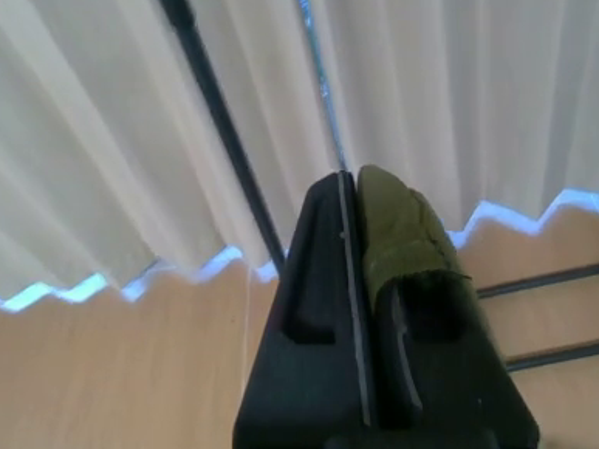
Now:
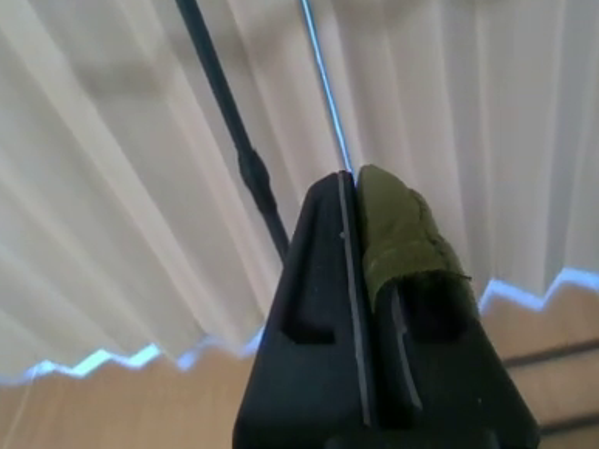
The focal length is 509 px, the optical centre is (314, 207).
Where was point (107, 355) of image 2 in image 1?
[47, 289]
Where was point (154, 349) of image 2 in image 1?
[98, 279]
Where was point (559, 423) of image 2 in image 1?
[555, 352]
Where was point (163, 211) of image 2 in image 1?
[84, 85]
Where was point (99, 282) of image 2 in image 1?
[19, 185]
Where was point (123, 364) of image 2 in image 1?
[64, 299]
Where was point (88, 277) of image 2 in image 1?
[7, 180]
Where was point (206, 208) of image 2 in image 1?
[141, 88]
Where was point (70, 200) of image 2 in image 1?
out of view
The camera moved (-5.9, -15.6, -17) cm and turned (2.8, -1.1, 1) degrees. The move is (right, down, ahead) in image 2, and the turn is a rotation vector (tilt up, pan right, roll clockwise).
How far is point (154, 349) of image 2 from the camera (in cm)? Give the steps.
Match in image 1: (98, 279)
Lens distortion: small
Corrected for the turn = (98, 279) rotated by (-2.8, 1.1, -1) degrees = (109, 308)
Shift in x = 109 - 154 = -45 px
Pixels from centre = 109 - 314 = -205 px
Depth = (focal length * move right - pixels from centre * move ahead) / shift = (509 * (-5.9) - (-205) * (-17)) / (-45) = (-3003.1 - 3485) / (-45) = -6488.1 / (-45) = 144.2 cm
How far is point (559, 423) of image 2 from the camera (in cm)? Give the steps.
Match in image 1: (555, 352)
Lens distortion: small
Corrected for the turn = (555, 352) rotated by (-2.8, 1.1, -1) degrees = (574, 376)
Shift in y = 376 - 423 = -47 px
Pixels from centre = 376 - 207 = 169 px
Depth = (focal length * move down - pixels from centre * move ahead) / shift = (509 * (-15.6) - 169 * (-17)) / (-47) = (-7940.4 - (-2873)) / (-47) = -5067.4 / (-47) = 107.8 cm
